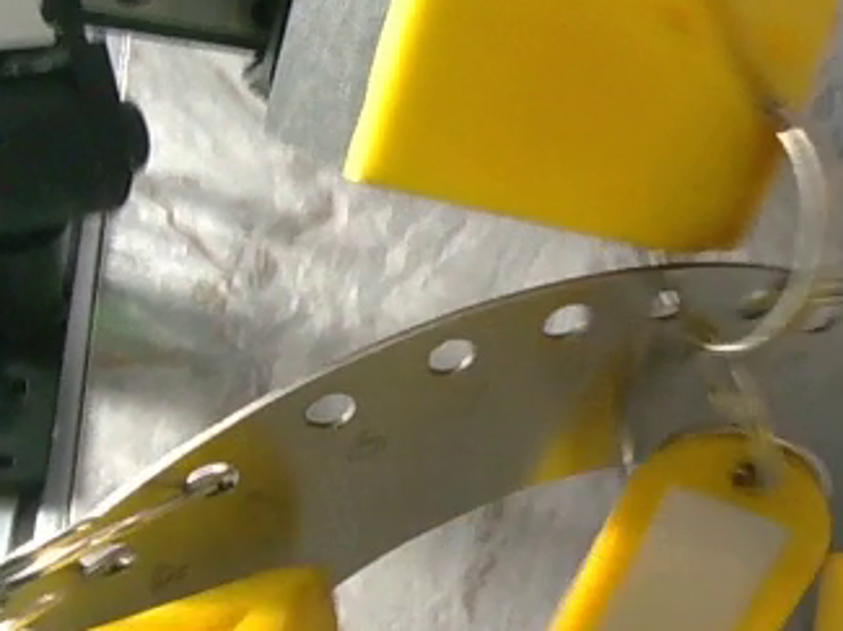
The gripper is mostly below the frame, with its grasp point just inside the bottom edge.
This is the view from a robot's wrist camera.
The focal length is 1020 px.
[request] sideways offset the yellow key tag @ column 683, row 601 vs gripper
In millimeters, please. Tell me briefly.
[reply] Something like 11 mm right.
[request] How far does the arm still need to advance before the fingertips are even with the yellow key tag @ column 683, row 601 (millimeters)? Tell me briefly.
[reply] Close to 10 mm.
